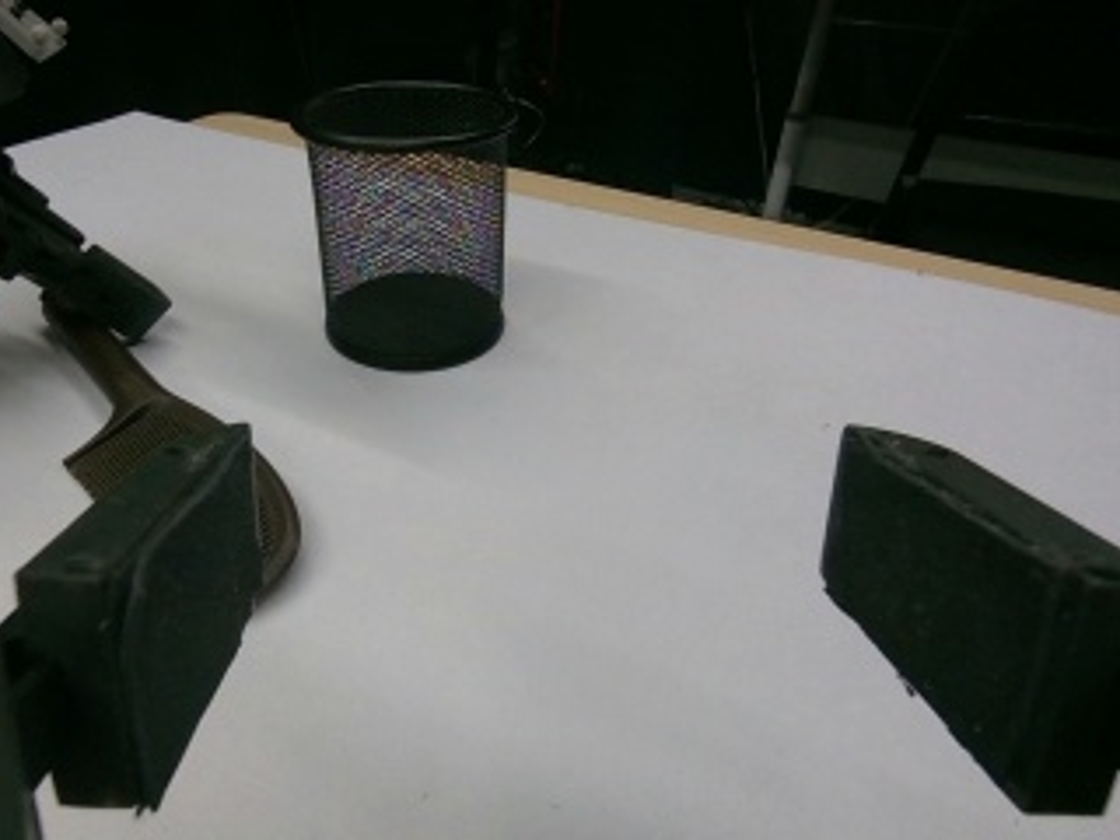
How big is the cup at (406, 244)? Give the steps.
Actual size ≈ 12.4 cm
Edges: (406, 82), (406, 369)
Size in pixels = 369 − 82 = 287 px
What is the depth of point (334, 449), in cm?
28.5
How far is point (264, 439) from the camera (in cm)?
29.0
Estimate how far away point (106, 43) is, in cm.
139.6
